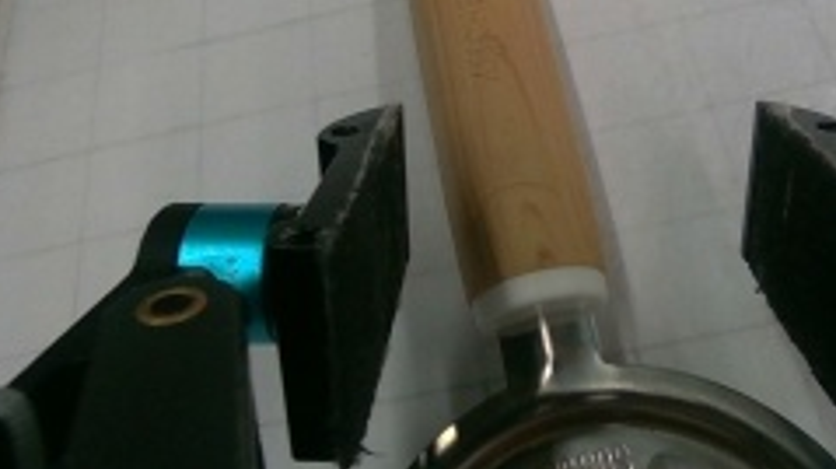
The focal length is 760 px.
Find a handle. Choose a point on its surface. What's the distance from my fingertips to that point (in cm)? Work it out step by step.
Where the fingertips would meet: at (561, 192), depth ≈ 11.2 cm
Handle: at (512, 169), depth ≈ 11.6 cm
Ahead = object depth − fingertip depth = 11.6 − 11.2 = 0.4 cm
Right of the fingertips ≈ -0.7 cm
Down from the fingertips ≈ -0.3 cm
Total distance = √(ahead² + right² + down²) = √(0.4² + (-0.7)² + (-0.3)²) = 0.9 cm
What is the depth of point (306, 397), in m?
0.073
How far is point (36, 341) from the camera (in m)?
0.134
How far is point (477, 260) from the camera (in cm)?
11.2
